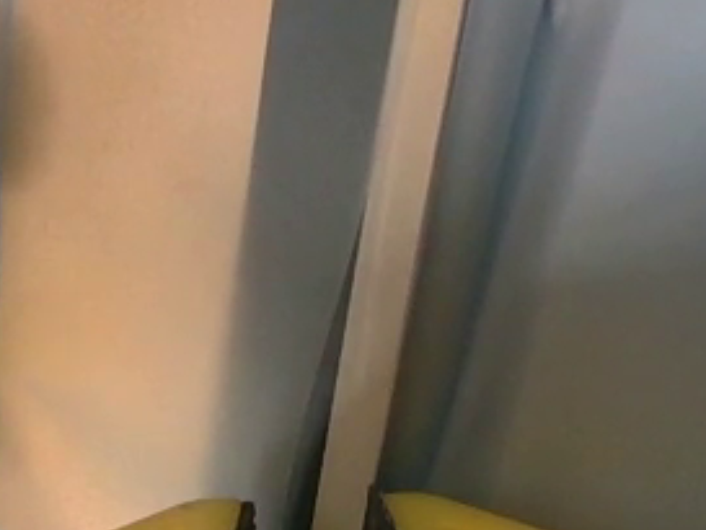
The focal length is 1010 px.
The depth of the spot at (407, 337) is 3 inches.
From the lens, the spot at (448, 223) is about 3 inches away.
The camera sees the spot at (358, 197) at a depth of 3 inches.
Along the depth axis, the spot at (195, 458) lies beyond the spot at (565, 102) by 1 inch.
